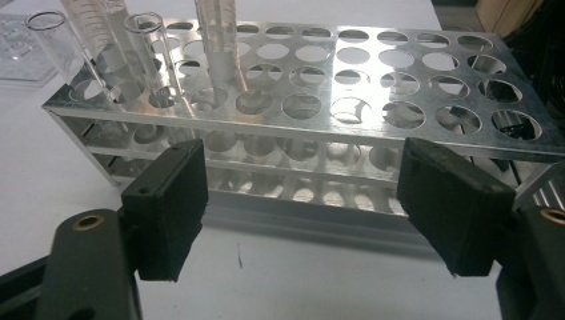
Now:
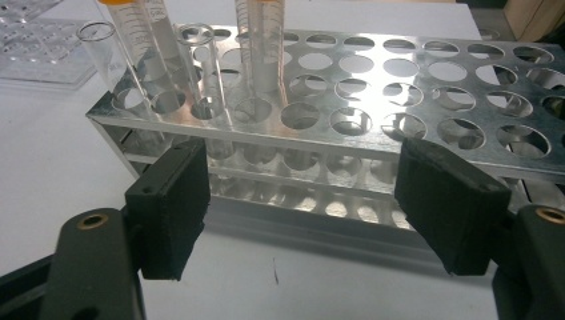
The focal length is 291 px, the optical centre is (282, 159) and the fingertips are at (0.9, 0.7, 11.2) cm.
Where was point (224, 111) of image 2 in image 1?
[182, 99]
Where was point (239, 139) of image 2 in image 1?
[202, 126]
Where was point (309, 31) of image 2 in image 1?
[268, 23]
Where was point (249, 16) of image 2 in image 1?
[201, 6]
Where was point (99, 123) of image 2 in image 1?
[57, 115]
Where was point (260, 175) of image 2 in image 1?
[229, 163]
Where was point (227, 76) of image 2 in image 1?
[189, 67]
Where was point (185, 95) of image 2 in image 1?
[144, 85]
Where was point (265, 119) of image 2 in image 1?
[221, 106]
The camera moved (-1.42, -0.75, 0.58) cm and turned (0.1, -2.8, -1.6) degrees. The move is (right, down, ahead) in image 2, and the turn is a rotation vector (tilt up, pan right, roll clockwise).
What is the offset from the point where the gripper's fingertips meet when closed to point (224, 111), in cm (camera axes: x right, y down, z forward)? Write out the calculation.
In image 1: (182, 99)
Lens distortion: small
Corrected for the turn = (182, 99) rotated by (-0.1, 2.8, 1.6) degrees = (199, 98)
Shift in x = 199 - 224 = -25 px
Pixels from centre = 199 - 282 = -83 px
Depth = (focal length * move right - pixels from centre * move ahead) / shift = (291 * (-1.42) - (-83) * 0.58) / (-25) = (-413.22 - (-48.14)) / (-25) = -365.08 / (-25) = 14.6 cm
Right of the camera = (x - centre x) * depth / focal length = (224 - 282) * 14.6 / 291 = -2.9 cm
Down from the camera = (y - centre y) * depth / focal length = (111 - 159) * 14.6 / 291 = -2.4 cm
Offset = (right, down, depth) - fingertips = (-2.9, -2.4, 14.6) - (0.9, 0.7, 11.2) = (-3.8, -3.1, 3.4) cm
Between the fingers? no
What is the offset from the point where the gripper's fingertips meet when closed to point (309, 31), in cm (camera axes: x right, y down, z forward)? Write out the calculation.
In image 1: (268, 23)
Lens distortion: small
Corrected for the turn = (268, 23) rotated by (-0.1, 2.8, 1.6) degrees = (286, 24)
Shift in x = 286 - 309 = -23 px
Pixels from centre = 286 - 282 = 4 px
Depth = (focal length * move right - pixels from centre * move ahead) / shift = (291 * (-1.42) - 4 * 0.58) / (-23) = (-413.22 - 2.32) / (-23) = -415.54 / (-23) = 18.1 cm
Right of the camera = (x - centre x) * depth / focal length = (309 - 282) * 18.1 / 291 = 1.7 cm
Down from the camera = (y - centre y) * depth / focal length = (31 - 159) * 18.1 / 291 = -8.0 cm
Offset = (right, down, depth) - fingertips = (1.7, -8.0, 18.1) - (0.9, 0.7, 11.2) = (0.8, -8.7, 6.9) cm
Between the fingers? no
